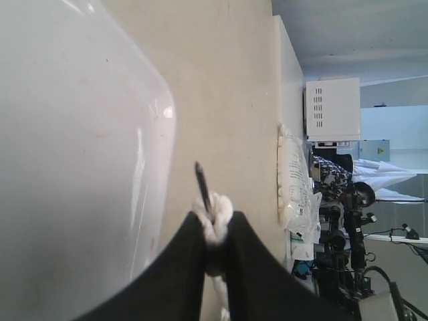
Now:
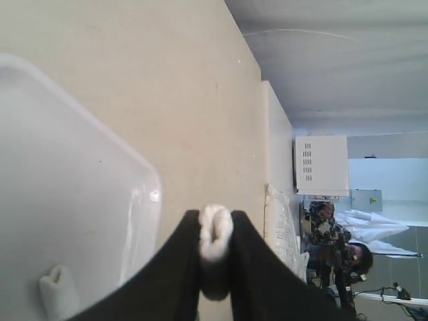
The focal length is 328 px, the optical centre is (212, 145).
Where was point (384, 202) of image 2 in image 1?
[391, 152]
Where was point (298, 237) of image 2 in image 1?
[311, 179]
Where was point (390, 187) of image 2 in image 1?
[399, 136]
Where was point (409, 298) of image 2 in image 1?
[418, 238]
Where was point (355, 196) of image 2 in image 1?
[363, 147]
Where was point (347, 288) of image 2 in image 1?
[357, 229]
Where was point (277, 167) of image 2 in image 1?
[289, 111]
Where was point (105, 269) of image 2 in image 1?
[124, 178]
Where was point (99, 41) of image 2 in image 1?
out of view
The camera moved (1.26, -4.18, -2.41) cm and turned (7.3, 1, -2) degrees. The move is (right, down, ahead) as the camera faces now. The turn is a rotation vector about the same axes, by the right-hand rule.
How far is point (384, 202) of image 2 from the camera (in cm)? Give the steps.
Same point in image 1: (391, 152)
Lens distortion: small
With the camera's turn undone = (391, 152) rotated by (-7.3, -1, 2) degrees = (385, 200)
Disparity in y = 200 - 202 = -2 px, too small to triangulate
Depth by eye: about 455.7 cm
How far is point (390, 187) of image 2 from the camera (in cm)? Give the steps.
Same point in image 1: (399, 136)
Lens distortion: small
With the camera's turn undone = (399, 136) rotated by (-7.3, -1, 2) degrees = (392, 184)
Disparity in y = 184 - 187 = -3 px, too small to triangulate
Depth by eye: about 453.0 cm
